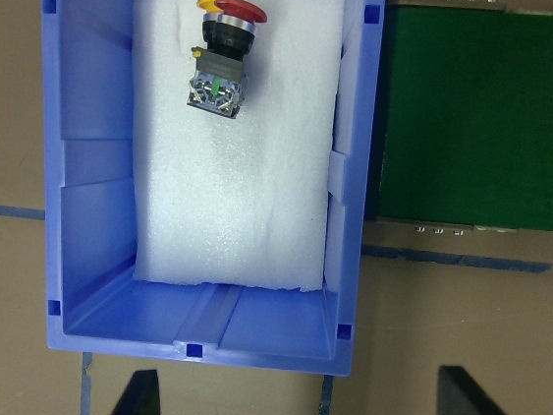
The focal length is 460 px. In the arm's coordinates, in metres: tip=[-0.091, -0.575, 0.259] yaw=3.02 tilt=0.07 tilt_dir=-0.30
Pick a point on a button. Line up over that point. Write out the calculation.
Button: pixel (218, 77)
Spot straight below the gripper: (295, 254)
Error right in the picture: about -0.052 m
Error up in the picture: about 0.139 m
Picture right, in the arm's axes = (cos(yaw), sin(yaw)) = (cos(3.02), sin(3.02)) = (-0.993, 0.121)
Picture up, in the arm's axes = (-sin(yaw), cos(yaw)) = (-0.121, -0.993)
Move = error right * picture right + error up * picture up = -0.052 * (-0.993, 0.121) + 0.139 * (-0.121, -0.993) = (0.035, -0.144) m
Goal = tip + move = (-0.091, -0.575) + (0.035, -0.144) = (-0.056, -0.719) m
Length of the move = sqrt(0.035^2 + (-0.144)^2) = 0.148 m
Already lined up (within 0.02 m)? 0.148 >= 0.02, so no
